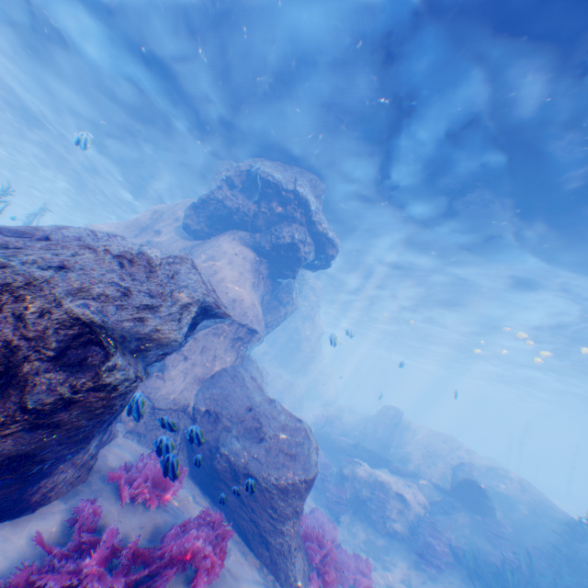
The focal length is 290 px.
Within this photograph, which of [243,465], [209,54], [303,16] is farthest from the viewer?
[209,54]

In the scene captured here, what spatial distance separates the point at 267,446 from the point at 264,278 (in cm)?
741

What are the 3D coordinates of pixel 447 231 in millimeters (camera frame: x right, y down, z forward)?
(7578, -3099, 14477)

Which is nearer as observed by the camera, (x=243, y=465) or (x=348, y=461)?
(x=243, y=465)

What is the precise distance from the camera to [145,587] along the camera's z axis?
338 centimetres

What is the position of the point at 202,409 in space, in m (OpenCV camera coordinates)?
(-2.46, 3.10, 7.90)

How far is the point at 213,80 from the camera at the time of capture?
1070cm

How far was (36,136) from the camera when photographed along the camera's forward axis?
19.8 meters

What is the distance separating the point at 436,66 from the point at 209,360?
10508 millimetres

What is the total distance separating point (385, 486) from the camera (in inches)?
555

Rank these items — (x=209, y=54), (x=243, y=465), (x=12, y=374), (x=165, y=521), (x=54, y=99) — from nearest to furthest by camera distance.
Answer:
1. (x=12, y=374)
2. (x=165, y=521)
3. (x=243, y=465)
4. (x=209, y=54)
5. (x=54, y=99)

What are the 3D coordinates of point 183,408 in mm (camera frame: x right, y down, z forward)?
(-2998, 3097, 7961)

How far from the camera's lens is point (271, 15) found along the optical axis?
8.03m

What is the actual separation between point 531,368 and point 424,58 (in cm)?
3762

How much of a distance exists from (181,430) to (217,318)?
364 centimetres

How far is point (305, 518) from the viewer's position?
339 inches

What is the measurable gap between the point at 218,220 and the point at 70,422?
1103 cm

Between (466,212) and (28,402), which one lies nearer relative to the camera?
(28,402)

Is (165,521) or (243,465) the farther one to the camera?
(243,465)

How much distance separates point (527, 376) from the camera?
37156 mm

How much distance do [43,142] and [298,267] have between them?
21144mm

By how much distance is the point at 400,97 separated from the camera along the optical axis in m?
9.00

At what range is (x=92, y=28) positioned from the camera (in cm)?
1036
